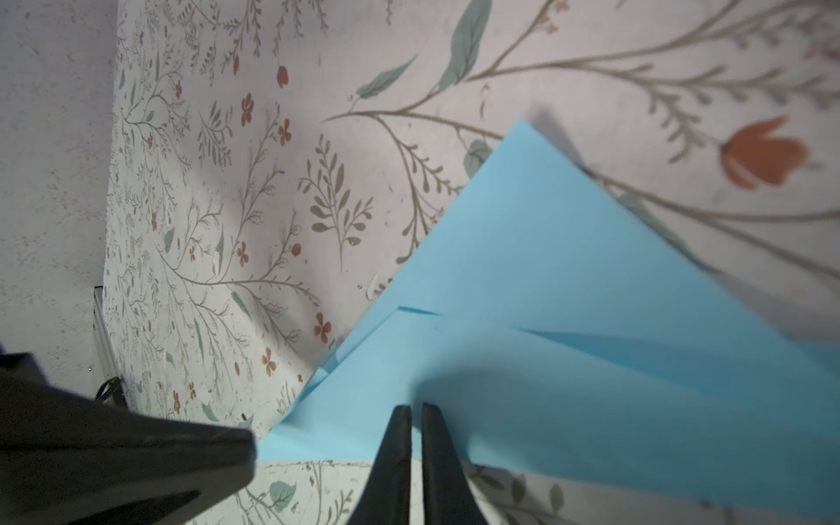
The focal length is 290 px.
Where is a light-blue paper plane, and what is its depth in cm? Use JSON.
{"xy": [596, 369], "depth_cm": 6.8}
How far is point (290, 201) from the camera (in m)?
0.147
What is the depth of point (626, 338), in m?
0.065
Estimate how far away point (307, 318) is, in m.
0.140
